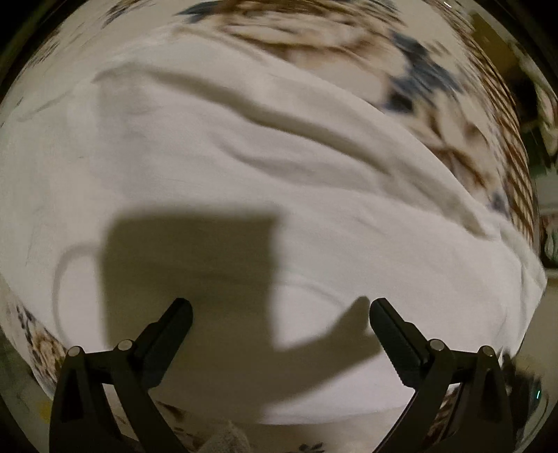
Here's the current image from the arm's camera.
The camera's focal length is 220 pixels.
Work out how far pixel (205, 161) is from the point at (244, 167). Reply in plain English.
approx 2.3 centimeters
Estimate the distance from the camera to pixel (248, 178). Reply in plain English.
Close to 11.6 centimeters.
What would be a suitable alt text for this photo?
Two black gripper fingers reach over a piece of white fabric lying on a patterned cloth.
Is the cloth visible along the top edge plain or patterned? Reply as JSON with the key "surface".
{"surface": "patterned"}
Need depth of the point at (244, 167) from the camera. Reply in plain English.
That's 11.6 centimeters.
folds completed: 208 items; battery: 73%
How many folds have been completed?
208 items have been folded.
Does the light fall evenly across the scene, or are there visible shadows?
There are visible shadows, including a dark one near the middle.
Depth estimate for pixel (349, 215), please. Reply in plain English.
Roughly 12.5 centimeters from the viewpoint.
